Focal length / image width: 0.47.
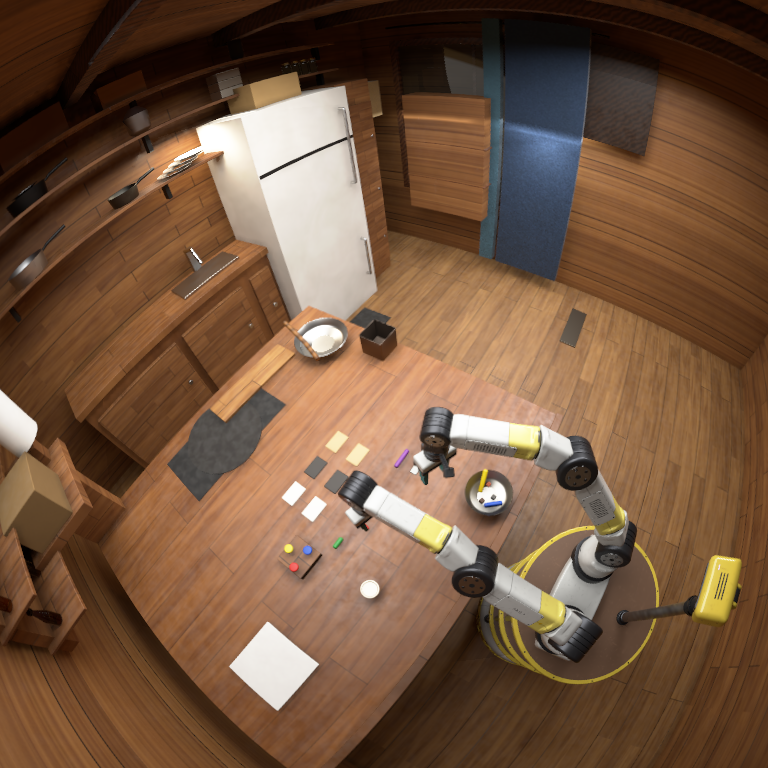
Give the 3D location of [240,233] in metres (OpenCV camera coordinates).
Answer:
(-1.074, -1.126, 2.367)

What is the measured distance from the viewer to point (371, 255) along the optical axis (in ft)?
10.115

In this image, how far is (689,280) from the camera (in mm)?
2262

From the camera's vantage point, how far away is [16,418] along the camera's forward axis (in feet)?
2.373

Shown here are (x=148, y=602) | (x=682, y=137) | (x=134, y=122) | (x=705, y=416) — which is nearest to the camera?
(x=148, y=602)

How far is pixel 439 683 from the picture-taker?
56.30 inches

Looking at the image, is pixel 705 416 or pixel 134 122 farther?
pixel 705 416

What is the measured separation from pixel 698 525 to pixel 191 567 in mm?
3003

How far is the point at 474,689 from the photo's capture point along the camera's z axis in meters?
1.381

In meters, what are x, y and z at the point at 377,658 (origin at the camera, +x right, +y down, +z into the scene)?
(-0.021, 0.903, 0.935)

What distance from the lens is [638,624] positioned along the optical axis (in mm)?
810

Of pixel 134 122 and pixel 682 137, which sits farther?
pixel 682 137

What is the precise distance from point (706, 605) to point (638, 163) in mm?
2977

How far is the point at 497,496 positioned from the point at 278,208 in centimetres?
205.0

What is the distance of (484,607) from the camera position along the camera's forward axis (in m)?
1.518

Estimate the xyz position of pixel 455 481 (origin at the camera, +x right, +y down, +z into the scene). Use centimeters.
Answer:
(27.1, 37.0, 130.5)

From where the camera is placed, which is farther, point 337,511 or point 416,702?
point 416,702

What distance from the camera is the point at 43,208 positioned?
3.947ft

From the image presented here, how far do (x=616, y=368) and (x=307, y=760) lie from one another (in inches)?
125.20

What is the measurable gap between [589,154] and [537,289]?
4.676ft

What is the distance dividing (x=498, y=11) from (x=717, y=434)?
12.515 ft

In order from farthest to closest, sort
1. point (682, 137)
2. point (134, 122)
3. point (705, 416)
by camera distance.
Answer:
point (705, 416) → point (682, 137) → point (134, 122)

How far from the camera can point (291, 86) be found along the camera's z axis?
172.9 cm
